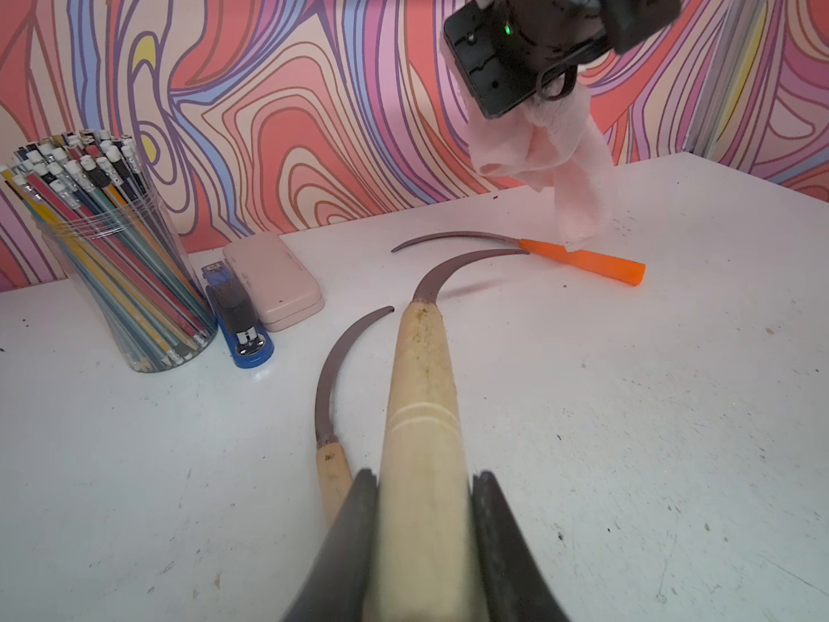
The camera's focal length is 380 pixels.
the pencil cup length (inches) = 6
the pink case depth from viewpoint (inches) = 16
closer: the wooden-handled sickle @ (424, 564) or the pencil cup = wooden-handled sickle
